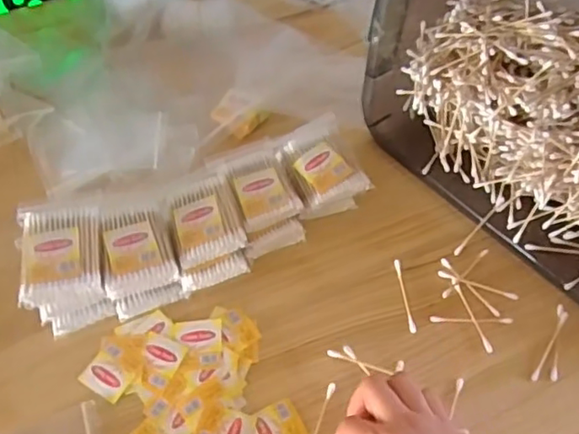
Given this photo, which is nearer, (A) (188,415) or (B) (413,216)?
(A) (188,415)

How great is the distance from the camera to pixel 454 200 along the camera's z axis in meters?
0.581

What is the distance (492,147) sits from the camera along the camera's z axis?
56.4 cm

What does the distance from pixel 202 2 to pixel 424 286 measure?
409mm

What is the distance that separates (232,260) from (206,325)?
6.0 centimetres

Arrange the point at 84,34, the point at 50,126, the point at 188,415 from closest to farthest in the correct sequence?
the point at 188,415 < the point at 50,126 < the point at 84,34

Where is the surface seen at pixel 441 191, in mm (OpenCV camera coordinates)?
(148, -25, 589)

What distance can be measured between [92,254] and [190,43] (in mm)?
292

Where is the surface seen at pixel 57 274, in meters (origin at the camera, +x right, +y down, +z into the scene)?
(-0.178, 0.044, 0.484)

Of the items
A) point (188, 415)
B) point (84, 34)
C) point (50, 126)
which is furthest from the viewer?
point (84, 34)

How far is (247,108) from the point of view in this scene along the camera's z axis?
0.644 metres

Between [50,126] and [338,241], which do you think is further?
[50,126]

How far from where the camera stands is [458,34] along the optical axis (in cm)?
56.3

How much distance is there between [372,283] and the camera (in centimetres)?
54.6

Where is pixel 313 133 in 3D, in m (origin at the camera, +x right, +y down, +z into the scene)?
(0.023, -0.078, 0.576)

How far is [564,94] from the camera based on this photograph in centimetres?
52.0

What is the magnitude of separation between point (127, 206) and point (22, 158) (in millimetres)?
167

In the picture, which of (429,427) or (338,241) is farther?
(338,241)

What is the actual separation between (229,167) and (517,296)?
0.283 m

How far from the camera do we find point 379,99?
625 mm

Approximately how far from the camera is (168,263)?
1.678 feet

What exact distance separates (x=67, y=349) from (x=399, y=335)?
28.1 cm

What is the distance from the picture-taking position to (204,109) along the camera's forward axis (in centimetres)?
64.2
